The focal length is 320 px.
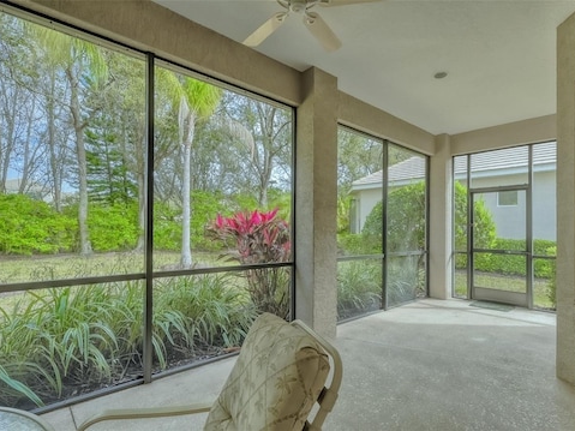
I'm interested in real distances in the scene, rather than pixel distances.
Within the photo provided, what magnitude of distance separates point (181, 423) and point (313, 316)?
1.69m

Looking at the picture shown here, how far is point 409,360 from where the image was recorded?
3155 millimetres

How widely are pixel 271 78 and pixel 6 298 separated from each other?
289cm

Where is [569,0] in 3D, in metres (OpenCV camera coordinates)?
(2.20, -1.68, 2.41)

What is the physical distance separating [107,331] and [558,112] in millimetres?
4288

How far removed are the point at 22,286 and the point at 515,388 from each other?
3.80 metres

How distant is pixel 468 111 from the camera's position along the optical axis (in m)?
4.68

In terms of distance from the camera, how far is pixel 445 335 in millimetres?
3865

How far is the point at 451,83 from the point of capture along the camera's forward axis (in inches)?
150

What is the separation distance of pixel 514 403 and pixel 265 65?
3692mm

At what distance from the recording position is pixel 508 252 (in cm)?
524

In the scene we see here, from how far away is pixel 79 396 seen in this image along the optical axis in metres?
2.51

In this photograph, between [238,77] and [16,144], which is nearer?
[16,144]

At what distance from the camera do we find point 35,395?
238 cm

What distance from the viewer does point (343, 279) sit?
4524mm

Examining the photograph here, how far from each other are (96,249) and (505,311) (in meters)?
5.55

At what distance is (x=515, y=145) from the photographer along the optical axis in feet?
16.9

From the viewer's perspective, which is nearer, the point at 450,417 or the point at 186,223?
the point at 450,417

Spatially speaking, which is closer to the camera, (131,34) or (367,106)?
(131,34)

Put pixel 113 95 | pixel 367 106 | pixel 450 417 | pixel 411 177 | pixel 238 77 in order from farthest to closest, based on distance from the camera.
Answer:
1. pixel 411 177
2. pixel 367 106
3. pixel 238 77
4. pixel 113 95
5. pixel 450 417

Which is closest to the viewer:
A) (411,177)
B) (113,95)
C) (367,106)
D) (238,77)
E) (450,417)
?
(450,417)

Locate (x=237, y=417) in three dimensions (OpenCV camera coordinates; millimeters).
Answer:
(-177, 724, 1179)

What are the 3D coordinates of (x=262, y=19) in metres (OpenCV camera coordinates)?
(-0.21, -1.68, 2.81)
